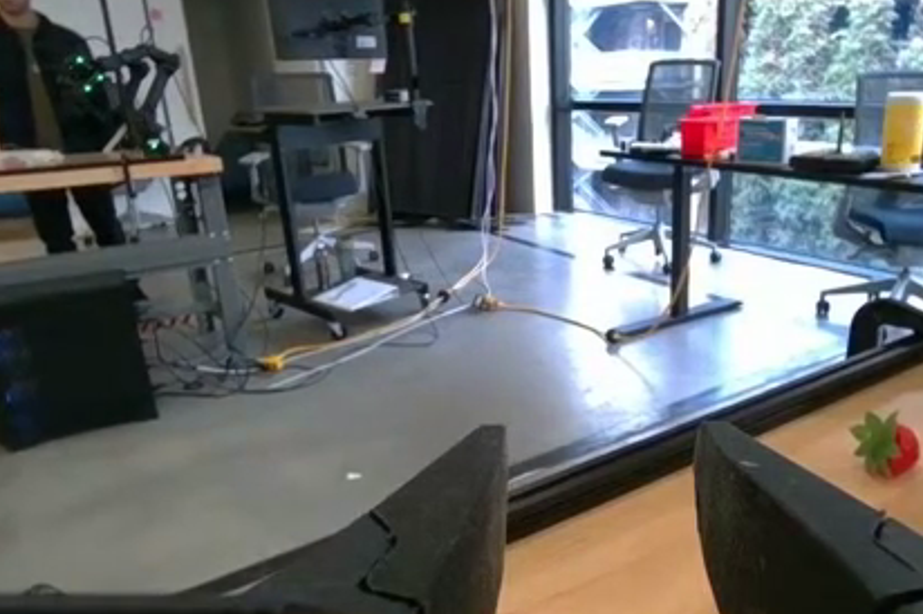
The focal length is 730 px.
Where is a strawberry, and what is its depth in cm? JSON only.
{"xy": [888, 449], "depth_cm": 44.9}
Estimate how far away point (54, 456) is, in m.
2.24
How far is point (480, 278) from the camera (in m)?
3.85
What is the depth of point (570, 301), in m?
3.44
